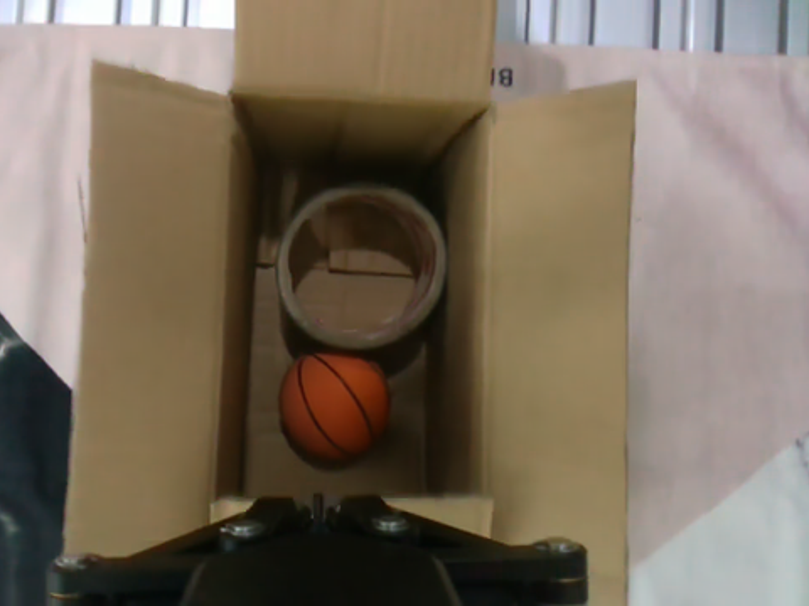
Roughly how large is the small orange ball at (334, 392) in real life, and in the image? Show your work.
True span ≈ 5.8 cm
Edge pixels: (334, 354), (334, 463)
Span in pixels = 463 − 354 = 109 px
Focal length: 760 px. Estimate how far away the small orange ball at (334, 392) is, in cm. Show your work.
Distance from the camera = focal length × true span / span in pixels = 760 × 5.8 / 109 = 40.4 cm
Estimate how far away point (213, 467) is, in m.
0.297
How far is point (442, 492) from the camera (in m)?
0.375
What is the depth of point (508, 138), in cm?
30.7
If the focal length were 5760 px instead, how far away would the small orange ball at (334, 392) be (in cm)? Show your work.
Distance from the camera = focal length × true span / span in pixels = 5760 × 5.8 / 109 = 306.5 cm
